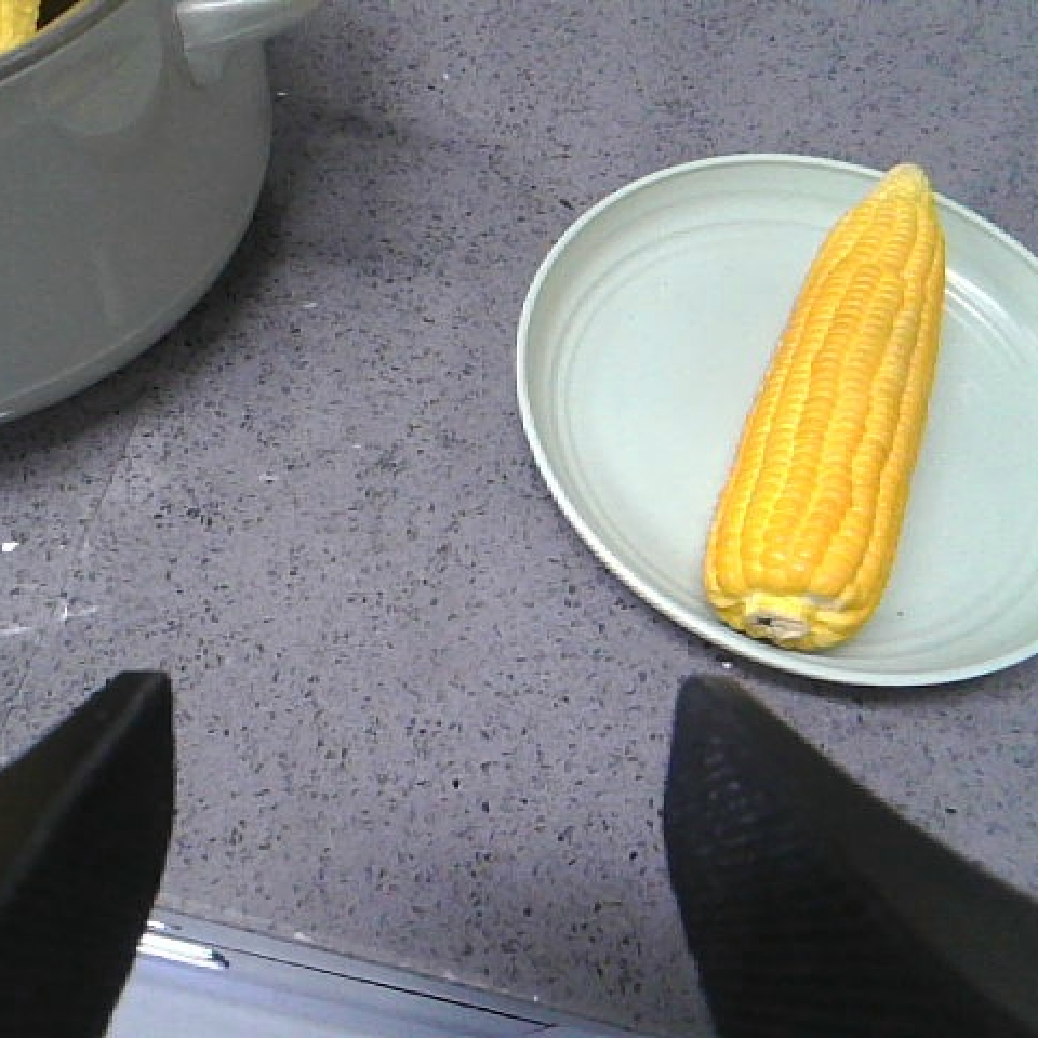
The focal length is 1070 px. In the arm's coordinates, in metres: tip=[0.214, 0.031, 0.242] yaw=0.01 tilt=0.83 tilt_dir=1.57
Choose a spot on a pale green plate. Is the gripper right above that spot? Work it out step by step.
Pale green plate: pixel (604, 433)
Going straight down, the gripper lands at: (403, 903)
Gap right in the picture ≈ 0.062 m
Gap up in the picture ≈ 0.143 m
Picture right, in the arm's axes = (cos(yaw), sin(yaw)) = (cos(0.01), sin(0.01)) = (1.000, 0.010)
Picture up, in the arm's axes = (-sin(yaw), cos(yaw)) = (-0.010, 1.000)
Move = gap right × picture right + gap up × picture up = 0.062 × (1.000, 0.010) + 0.143 × (-0.010, 1.000) = (0.061, 0.144) m
Target = tip + move = (0.214, 0.031) + (0.061, 0.144) = (0.275, 0.175) m
Distance to move = √(0.061² + 0.144²) = 0.156 m
Lined up (within 0.02 m)? 0.156 ≥ 0.02, so no
